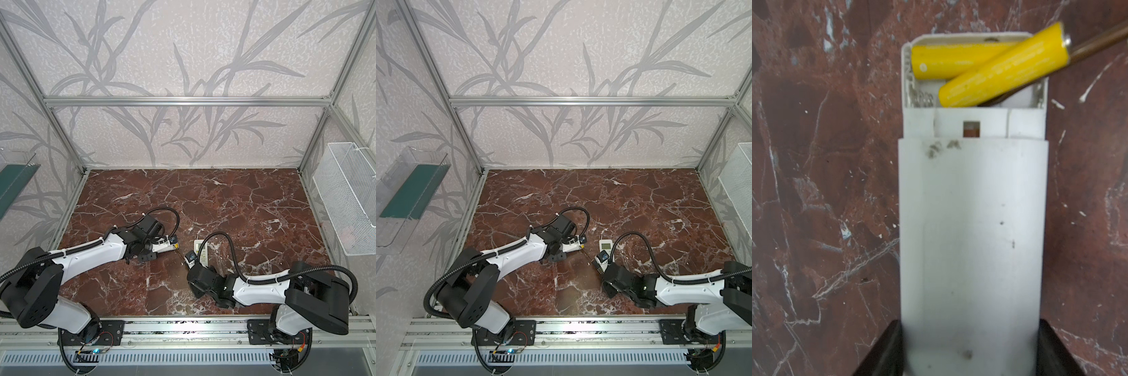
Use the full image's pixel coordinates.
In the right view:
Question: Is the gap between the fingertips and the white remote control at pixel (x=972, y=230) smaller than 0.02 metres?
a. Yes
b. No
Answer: b

